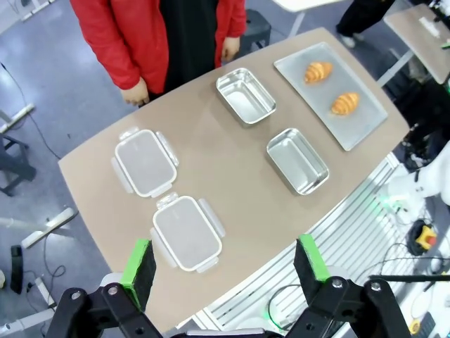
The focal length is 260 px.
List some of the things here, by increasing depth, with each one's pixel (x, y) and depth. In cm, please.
1. clear plastic container lid: [190, 234]; 66.8 cm
2. clear plastic container lid: [145, 158]; 70.9 cm
3. rectangular metal container: [295, 160]; 75.7 cm
4. croissant: [346, 103]; 79.8 cm
5. rectangular metal container: [248, 100]; 80.2 cm
6. gray metal tray: [349, 131]; 81.6 cm
7. croissant: [316, 72]; 82.6 cm
8. dark gray stool: [19, 165]; 130.7 cm
9. dark gray stool: [258, 31]; 149.6 cm

